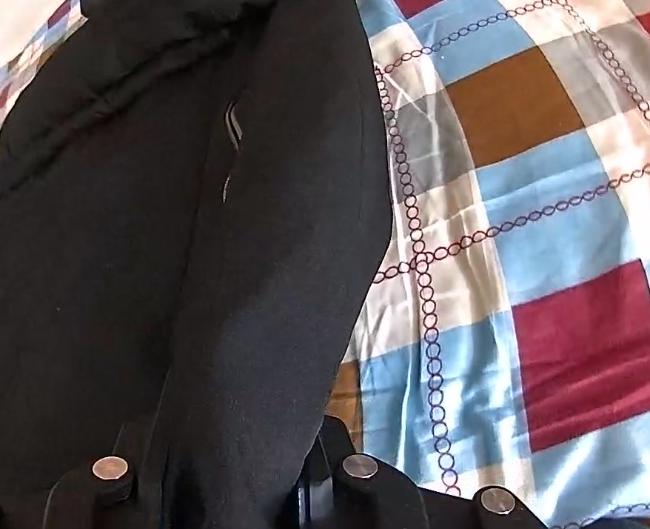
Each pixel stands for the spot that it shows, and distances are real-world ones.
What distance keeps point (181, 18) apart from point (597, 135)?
0.334m

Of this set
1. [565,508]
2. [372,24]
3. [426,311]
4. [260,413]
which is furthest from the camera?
[372,24]

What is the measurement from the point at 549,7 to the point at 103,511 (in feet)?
1.121

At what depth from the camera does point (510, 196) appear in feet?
0.721

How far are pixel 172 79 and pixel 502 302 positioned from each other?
330mm

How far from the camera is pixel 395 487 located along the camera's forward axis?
7.6cm

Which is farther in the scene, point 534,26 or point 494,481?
point 534,26

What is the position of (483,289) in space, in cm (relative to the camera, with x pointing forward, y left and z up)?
(21.1, -7.7, -1.2)

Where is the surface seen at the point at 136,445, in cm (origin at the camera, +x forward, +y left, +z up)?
(8.4, 3.8, -3.8)

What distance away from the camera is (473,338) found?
20.4 centimetres

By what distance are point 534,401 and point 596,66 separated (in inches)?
7.49

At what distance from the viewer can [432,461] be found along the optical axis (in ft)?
0.615

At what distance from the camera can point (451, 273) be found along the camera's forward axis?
0.729 ft

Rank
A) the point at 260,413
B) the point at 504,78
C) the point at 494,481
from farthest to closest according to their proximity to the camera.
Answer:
1. the point at 504,78
2. the point at 494,481
3. the point at 260,413

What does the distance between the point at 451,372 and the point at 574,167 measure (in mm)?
120

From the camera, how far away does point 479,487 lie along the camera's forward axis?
17.3 cm

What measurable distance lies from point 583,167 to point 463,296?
0.093 m

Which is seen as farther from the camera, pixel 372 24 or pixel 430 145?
pixel 372 24

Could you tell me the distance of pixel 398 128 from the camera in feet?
0.900

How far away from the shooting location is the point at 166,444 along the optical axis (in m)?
0.085

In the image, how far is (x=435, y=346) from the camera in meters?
0.211

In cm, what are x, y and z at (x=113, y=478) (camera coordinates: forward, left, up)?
(7.0, 3.7, -4.0)

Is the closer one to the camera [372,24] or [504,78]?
[504,78]
